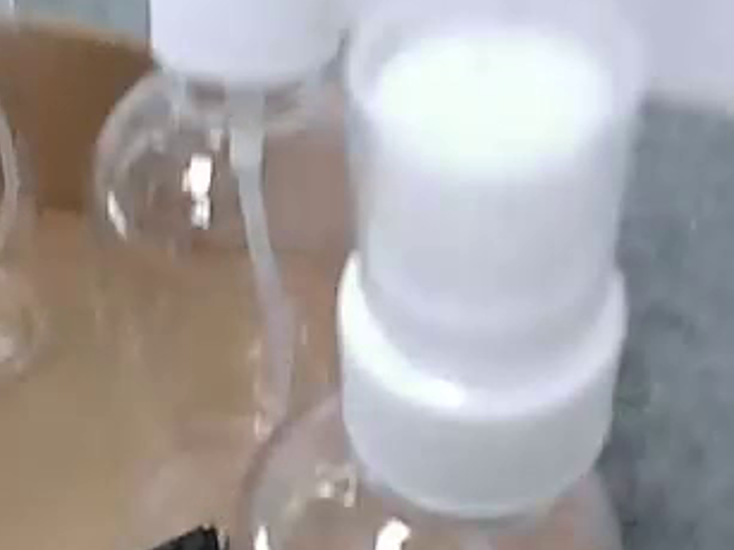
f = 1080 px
**Quick one: pixel (465, 450) or pixel (696, 529), which is farther out from the camera?**
pixel (696, 529)

**depth of pixel (572, 343)
(in m) No need to be exact.**
0.08

**What is the depth value of pixel (462, 479), in m? No need to be exact.**
0.09

**Along the viewing direction, how far away is pixel (221, 118), in m? No need to be exact.**
0.14

**How far does the camera sit from pixel (302, 493), in m? No need to be exact.**
0.11

**What's the distance to pixel (72, 135) from the camera position, in m? No need to be exact.**
0.25

**Estimate the true distance between pixel (696, 529) and pixel (302, 493). (in m) No need to be exact.**
0.13

**If I drew a straight line from pixel (72, 135) to pixel (221, 118), how long would it be, in m? No need to be exact.**
0.12

